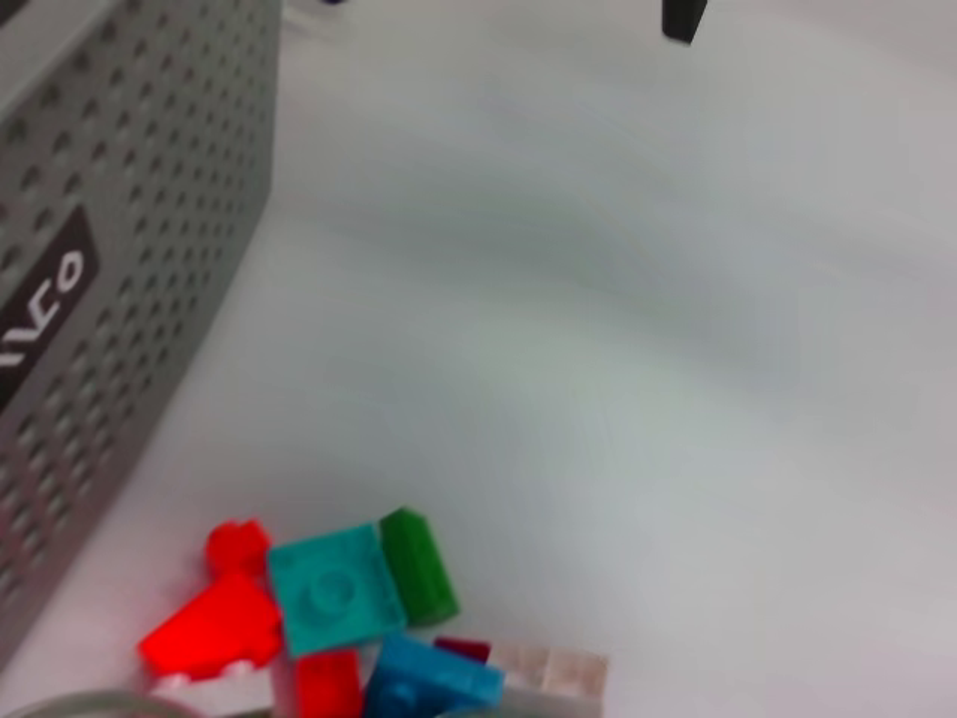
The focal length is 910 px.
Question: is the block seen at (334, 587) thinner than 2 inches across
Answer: yes

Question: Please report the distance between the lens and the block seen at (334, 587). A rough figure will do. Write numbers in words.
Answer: ten inches

